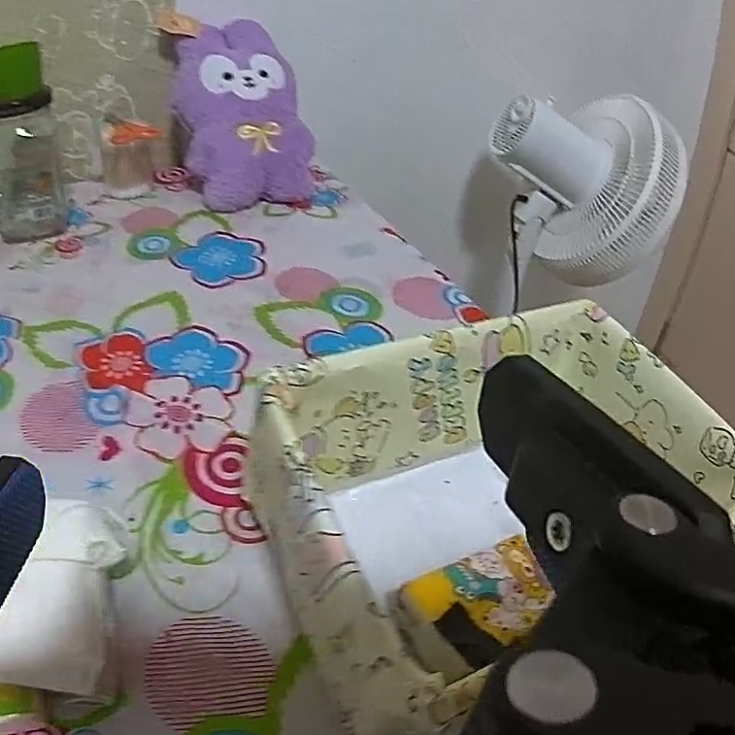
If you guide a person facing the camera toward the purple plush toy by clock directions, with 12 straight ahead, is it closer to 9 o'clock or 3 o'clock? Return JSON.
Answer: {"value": "3 o'clock"}
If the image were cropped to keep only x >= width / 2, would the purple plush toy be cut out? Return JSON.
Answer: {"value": "yes"}
